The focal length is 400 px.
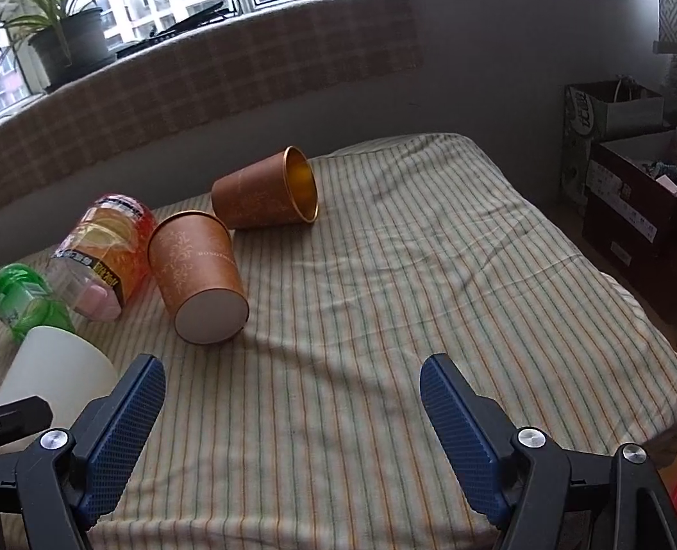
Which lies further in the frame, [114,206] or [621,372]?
[114,206]

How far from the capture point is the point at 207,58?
44.7 centimetres

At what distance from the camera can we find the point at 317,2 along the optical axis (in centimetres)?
43.5

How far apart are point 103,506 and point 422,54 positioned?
598 mm

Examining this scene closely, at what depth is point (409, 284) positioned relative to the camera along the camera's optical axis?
275 millimetres

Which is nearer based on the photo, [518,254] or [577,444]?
[577,444]

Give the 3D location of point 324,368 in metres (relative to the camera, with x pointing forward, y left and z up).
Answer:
(0.232, 0.008, -0.056)

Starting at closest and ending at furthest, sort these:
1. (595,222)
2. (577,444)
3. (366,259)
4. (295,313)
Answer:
(577,444), (295,313), (366,259), (595,222)

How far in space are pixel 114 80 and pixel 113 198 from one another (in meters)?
0.255

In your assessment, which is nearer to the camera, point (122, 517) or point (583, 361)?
point (122, 517)

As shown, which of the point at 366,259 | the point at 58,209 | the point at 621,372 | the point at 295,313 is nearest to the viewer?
the point at 621,372

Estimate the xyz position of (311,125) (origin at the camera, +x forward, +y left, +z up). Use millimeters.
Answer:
(536, 36, 214)

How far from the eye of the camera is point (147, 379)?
95mm

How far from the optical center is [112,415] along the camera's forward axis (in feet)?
0.249

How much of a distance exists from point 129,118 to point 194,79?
11.1 cm

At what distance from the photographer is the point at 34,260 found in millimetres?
422

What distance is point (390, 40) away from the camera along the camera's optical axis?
480mm

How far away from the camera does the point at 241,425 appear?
0.699 feet

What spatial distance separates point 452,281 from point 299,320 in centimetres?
11.0

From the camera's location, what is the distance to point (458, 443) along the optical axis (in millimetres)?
87

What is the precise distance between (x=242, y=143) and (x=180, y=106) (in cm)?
10.5

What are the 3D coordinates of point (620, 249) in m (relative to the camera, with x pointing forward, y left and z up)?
(0.518, -0.460, 0.032)

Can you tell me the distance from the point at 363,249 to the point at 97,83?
443mm
